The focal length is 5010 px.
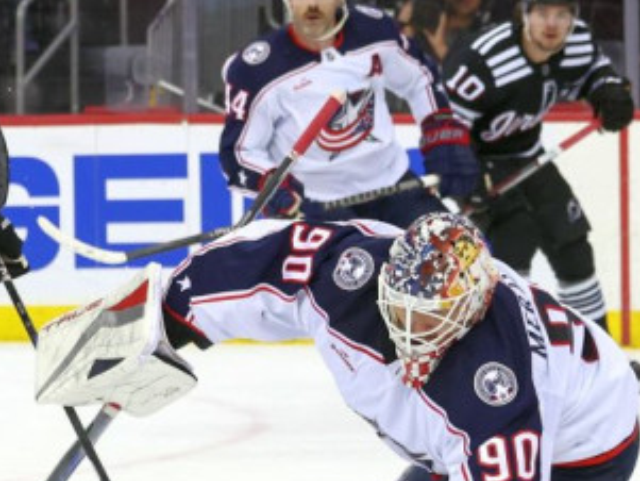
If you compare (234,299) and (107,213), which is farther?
(107,213)

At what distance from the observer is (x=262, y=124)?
12.4m

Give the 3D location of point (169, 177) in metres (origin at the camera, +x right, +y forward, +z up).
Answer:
(-0.48, 15.93, 0.20)

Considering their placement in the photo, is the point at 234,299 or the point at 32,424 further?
the point at 32,424

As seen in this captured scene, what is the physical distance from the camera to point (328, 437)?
466 inches

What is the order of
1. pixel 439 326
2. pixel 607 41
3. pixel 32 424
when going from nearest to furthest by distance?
1. pixel 439 326
2. pixel 32 424
3. pixel 607 41

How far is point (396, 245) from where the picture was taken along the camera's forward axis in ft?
20.9

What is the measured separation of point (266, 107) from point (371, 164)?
32 centimetres

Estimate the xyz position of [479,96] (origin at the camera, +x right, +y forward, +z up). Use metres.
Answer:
(0.42, 13.25, 0.38)

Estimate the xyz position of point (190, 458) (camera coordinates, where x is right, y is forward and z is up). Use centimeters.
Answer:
(-29, 1116, -49)

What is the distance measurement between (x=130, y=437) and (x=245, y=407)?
1.16 metres

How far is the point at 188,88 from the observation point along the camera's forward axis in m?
16.1

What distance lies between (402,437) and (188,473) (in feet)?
12.9

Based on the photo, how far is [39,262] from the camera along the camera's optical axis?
52.7 ft

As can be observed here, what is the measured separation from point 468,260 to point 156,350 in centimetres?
56

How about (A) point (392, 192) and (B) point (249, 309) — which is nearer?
(B) point (249, 309)

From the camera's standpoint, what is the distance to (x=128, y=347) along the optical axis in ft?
21.9

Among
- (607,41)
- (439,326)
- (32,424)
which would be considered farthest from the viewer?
(607,41)

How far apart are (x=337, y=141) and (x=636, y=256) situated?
3.25 meters

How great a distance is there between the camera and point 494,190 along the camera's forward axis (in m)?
13.3

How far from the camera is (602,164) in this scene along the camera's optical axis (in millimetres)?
15485

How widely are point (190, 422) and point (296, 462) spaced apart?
1.36 meters

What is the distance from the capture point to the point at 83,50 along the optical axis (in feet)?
53.5
